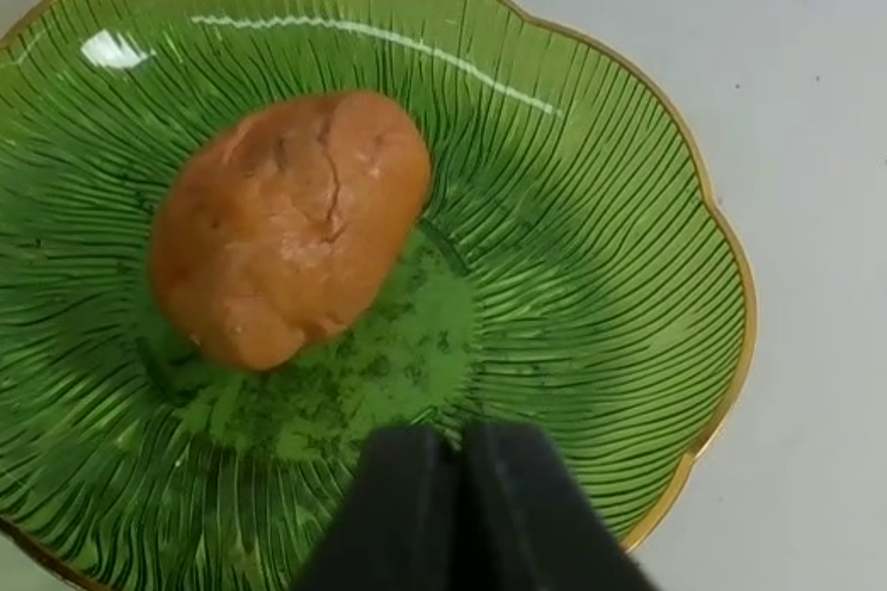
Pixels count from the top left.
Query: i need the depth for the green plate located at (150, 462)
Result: ~42.1cm.
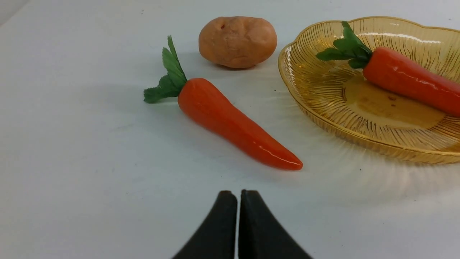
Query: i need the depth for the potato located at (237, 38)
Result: ~36.3cm.
